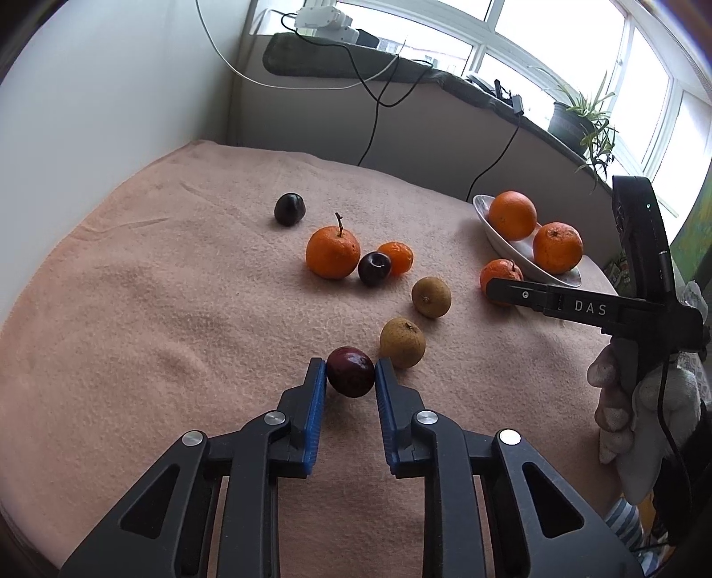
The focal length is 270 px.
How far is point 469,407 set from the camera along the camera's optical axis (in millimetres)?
139

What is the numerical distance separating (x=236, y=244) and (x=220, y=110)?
368mm

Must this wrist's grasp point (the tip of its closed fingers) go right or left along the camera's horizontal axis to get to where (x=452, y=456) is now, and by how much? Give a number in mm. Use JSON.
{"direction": "right", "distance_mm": 26}

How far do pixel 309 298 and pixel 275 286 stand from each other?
2.3 centimetres

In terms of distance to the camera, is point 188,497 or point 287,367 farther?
point 287,367

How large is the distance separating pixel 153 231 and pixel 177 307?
0.09 meters

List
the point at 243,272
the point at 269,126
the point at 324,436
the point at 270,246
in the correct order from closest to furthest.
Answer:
the point at 324,436
the point at 243,272
the point at 270,246
the point at 269,126

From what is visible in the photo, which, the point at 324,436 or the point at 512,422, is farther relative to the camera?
the point at 512,422

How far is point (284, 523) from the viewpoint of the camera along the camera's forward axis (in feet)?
0.26

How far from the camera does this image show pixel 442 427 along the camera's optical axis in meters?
0.07

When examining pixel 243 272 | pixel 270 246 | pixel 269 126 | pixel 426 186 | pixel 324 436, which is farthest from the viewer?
pixel 426 186

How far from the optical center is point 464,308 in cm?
20.3

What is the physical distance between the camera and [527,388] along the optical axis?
156mm

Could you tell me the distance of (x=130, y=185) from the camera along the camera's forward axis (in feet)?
0.64

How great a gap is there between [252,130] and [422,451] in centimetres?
54.9

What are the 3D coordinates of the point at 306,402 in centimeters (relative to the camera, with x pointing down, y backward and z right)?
(3.5, -8.5, -1.5)

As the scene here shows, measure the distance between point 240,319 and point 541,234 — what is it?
1.134 ft

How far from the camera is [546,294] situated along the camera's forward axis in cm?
13.8

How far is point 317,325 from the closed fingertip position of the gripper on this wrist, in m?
0.03

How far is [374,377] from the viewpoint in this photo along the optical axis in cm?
11.6

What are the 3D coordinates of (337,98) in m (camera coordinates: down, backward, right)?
(-0.345, -0.386, -0.023)

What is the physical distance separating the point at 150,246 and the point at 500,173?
1.980 ft

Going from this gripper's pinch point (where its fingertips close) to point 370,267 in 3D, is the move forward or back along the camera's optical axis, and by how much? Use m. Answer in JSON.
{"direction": "forward", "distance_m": 0.053}

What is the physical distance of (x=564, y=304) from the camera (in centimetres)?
12.3

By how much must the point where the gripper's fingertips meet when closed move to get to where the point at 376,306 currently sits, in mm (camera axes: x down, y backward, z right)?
(-28, -47, 17)

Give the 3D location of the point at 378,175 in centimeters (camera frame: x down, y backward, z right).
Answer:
(-16.3, -34.4, 3.8)

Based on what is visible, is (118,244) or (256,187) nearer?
(118,244)
